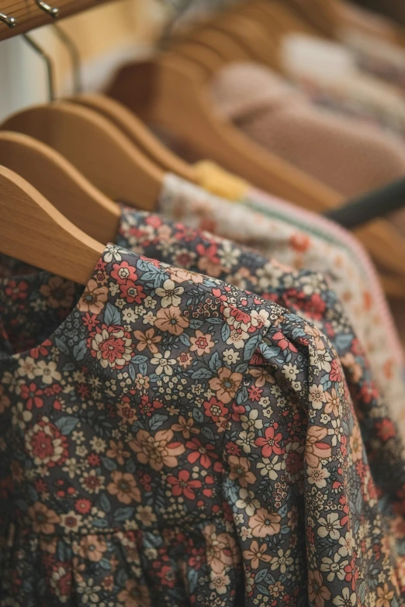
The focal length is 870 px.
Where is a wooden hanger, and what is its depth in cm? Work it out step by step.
Location: (205, 128)
Opposite edges: (123, 67), (319, 205)
Size in pixels = √((319 - 123)² + (205 - 67)²) = 240 px
Physical size ≈ 21.1 cm
Depth = focal length × physical size / size in pixels = 870 × 21.1 / 240 = 76.5 cm
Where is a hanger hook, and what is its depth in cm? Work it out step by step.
Location: (72, 56)
Opposite edges: (55, 23), (81, 91)
Size in pixels = √((81 - 55)² + (91 - 23)²) = 73 px
Physical size ≈ 5.7 cm
Depth = focal length × physical size / size in pixels = 870 × 5.7 / 73 = 67.9 cm
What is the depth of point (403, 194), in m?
0.658
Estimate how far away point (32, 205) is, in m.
0.512
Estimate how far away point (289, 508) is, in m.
0.529
